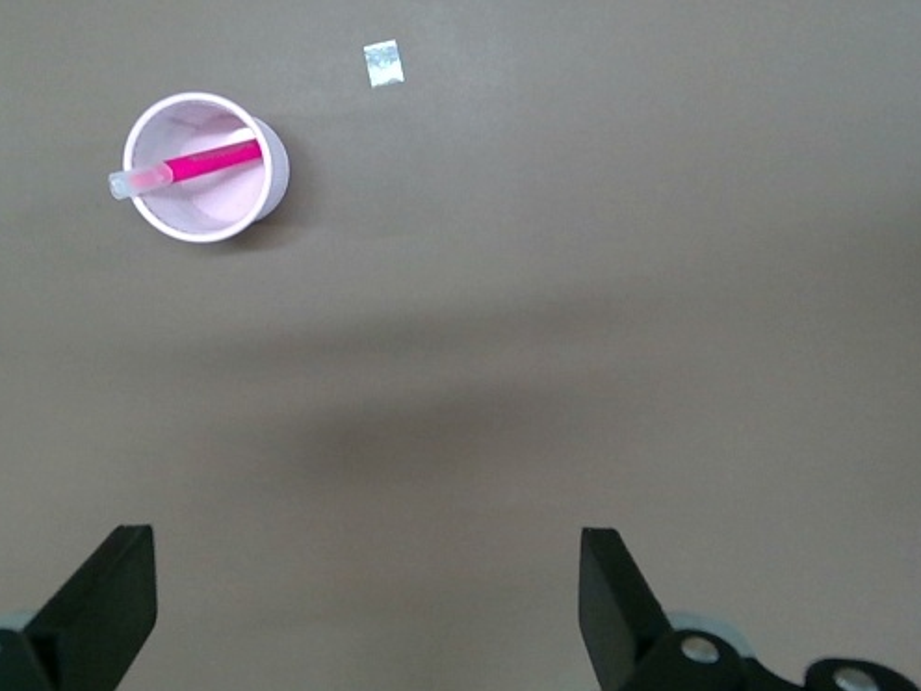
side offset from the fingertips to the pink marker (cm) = 15.1 to the left
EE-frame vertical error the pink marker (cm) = 9.4 up
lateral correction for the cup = left
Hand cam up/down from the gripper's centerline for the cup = up
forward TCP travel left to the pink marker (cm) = 27.5
